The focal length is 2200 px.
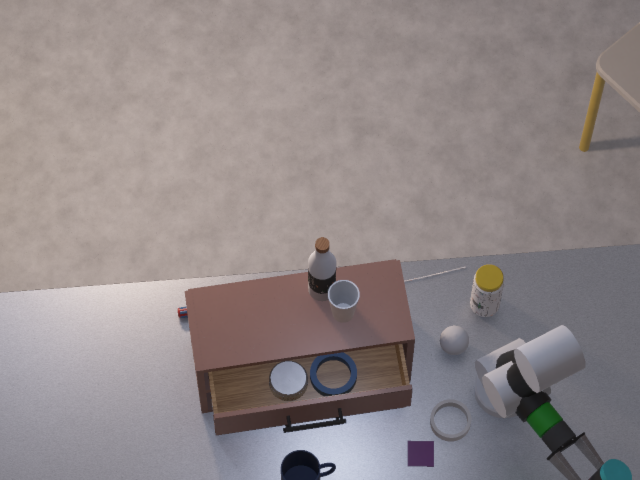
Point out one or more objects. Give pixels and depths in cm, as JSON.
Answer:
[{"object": "can", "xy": [288, 380], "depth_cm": 479.1}, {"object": "bottle", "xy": [321, 270], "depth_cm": 464.8}]

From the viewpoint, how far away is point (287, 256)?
5.954 m

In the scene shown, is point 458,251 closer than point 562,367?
No

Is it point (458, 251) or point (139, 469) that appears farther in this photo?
point (458, 251)

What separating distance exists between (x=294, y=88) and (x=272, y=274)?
119.8 centimetres

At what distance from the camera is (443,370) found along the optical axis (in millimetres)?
4988

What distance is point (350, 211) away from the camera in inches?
236.68

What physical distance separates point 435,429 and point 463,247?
1.145m

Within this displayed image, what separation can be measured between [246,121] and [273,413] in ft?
5.200

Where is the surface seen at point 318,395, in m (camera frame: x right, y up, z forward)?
(-0.003, -0.340, 4.813)

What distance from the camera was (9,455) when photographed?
4.898 meters

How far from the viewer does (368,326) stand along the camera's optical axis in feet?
15.608

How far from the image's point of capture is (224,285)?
4798mm

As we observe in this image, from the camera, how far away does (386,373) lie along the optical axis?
4.836 m

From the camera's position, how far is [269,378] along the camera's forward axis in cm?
479.5

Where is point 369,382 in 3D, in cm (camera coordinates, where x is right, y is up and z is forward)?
(10.8, -31.2, 482.7)

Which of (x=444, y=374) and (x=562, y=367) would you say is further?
(x=444, y=374)

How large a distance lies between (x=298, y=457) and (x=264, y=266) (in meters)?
1.180
